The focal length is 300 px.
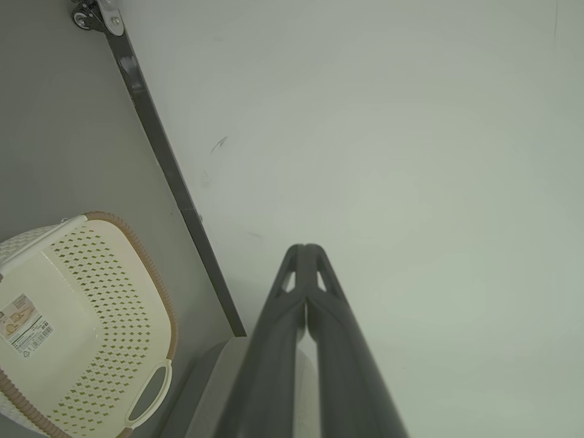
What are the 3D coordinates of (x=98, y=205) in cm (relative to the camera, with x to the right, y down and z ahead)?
(-36.7, -2.5, 58.2)

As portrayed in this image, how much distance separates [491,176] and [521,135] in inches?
3.97

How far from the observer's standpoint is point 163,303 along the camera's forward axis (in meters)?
0.516

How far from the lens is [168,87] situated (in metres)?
0.664

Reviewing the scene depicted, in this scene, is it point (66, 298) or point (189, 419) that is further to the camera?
point (189, 419)

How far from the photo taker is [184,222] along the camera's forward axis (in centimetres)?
84.2

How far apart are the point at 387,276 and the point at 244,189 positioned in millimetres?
454

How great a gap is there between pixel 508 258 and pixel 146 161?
0.918m

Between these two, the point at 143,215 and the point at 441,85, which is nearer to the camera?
the point at 441,85

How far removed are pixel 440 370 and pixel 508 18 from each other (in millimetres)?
1005

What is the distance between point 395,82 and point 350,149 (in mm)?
162

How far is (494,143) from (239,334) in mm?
945

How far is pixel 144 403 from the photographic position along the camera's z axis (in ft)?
2.107

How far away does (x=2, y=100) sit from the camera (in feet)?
1.408

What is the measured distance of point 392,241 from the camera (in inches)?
29.97

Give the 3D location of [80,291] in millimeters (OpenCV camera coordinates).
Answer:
(-351, 121, 508)

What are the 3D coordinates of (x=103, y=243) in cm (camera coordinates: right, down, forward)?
(-28.5, 3.8, 46.3)

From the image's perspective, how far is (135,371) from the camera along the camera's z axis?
495mm

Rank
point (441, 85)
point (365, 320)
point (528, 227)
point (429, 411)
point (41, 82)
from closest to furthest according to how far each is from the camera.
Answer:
point (41, 82) < point (441, 85) < point (528, 227) < point (365, 320) < point (429, 411)

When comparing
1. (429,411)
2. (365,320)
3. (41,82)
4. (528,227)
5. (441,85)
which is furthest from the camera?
(429,411)

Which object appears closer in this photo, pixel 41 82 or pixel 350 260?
pixel 41 82

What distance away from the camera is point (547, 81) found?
0.513 m

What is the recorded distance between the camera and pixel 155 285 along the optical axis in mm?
501
